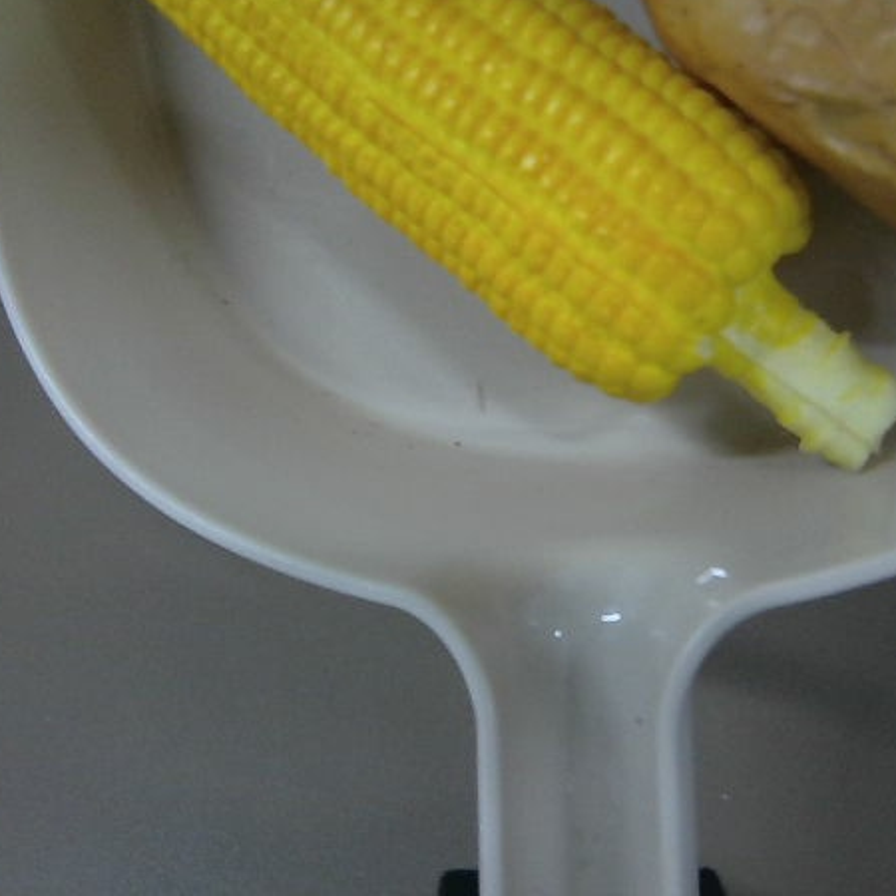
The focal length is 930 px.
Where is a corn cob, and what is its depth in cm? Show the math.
Location: (616, 214)
Edge pixels: (436, 258), (624, 26)
Size in pixels = sqrt((624 - 436)**2 + (258 - 26)**2) = 299 px
Actual size ~ 4.7 cm
Depth = focal length * actual size / size in pixels = 930 * 4.7 / 299 = 14.6 cm
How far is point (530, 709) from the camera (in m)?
0.14
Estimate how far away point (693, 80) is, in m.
0.14
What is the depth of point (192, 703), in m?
0.23
